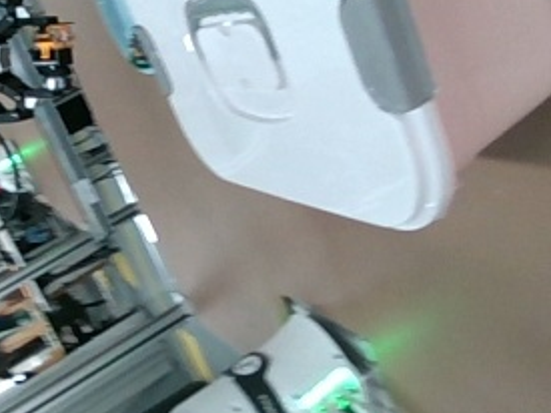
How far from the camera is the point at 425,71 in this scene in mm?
407

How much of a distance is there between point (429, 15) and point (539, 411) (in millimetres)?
471

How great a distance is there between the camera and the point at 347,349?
42.20 inches

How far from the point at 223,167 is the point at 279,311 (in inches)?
23.79

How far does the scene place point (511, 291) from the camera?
27.29 inches

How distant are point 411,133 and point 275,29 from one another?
0.111 meters

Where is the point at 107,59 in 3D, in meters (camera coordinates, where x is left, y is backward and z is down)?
(0.289, -1.300, -0.253)

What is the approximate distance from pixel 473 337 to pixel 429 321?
0.064 m

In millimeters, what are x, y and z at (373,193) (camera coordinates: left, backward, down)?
(-58, -482, -8)

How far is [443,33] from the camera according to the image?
1.414 feet

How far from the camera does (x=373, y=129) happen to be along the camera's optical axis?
44.4 cm

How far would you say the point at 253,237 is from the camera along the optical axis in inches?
45.33

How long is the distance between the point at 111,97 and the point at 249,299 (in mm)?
446

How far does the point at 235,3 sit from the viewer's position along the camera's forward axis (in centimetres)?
49.7

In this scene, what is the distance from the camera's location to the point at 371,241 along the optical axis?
33.83 inches

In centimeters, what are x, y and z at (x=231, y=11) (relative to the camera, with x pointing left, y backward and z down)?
(3.0, -50.8, -12.9)

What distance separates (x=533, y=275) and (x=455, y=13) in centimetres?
29.5

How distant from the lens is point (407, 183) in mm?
446
